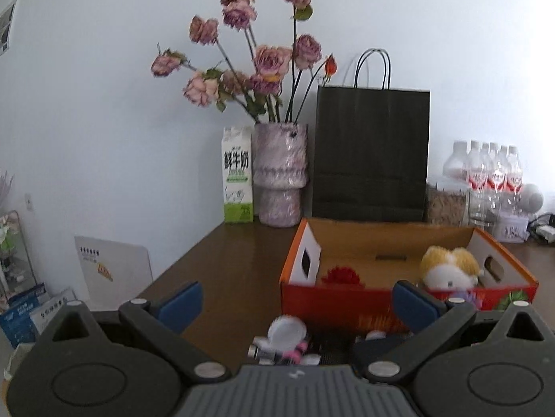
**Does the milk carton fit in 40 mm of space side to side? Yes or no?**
No

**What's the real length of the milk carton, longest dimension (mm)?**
Roughly 234 mm

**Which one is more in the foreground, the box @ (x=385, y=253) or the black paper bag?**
The box

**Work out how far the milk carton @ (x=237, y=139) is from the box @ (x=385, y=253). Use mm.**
Roughly 423 mm

